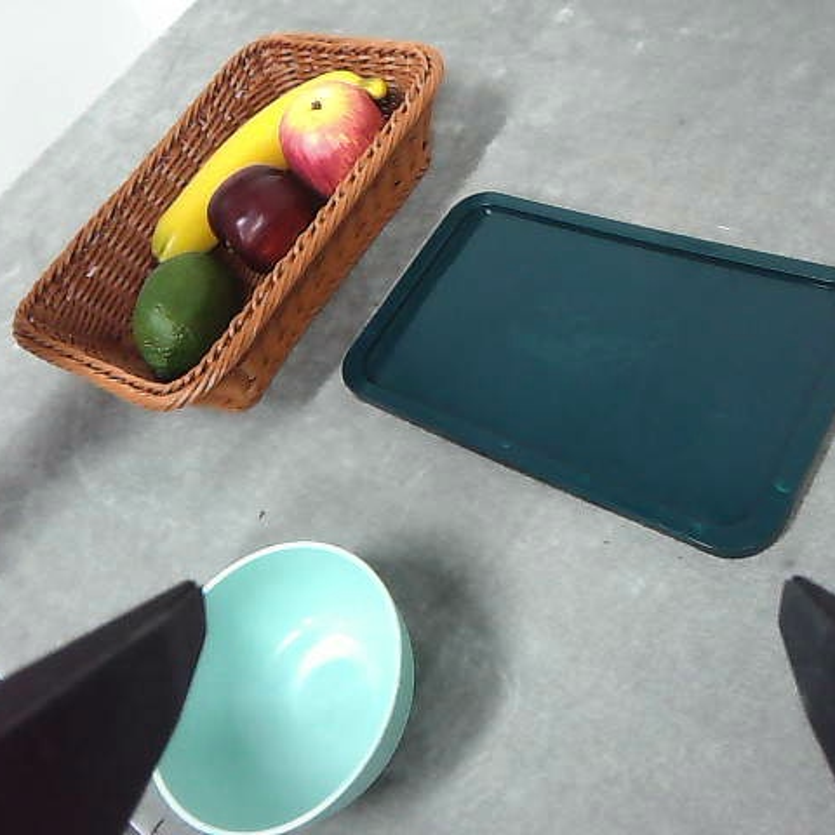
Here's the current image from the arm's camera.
Question: To withdraw sideways from the red apple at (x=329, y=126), should the gripper move to the left or to the right?
Answer: right

Question: Relative to where the red apple is in the frame, is the bowl at (x=294, y=714) up or down?
Answer: down

Question: which way from the bowl at (x=294, y=714) are the jaws in the image, right or left?
Answer: right

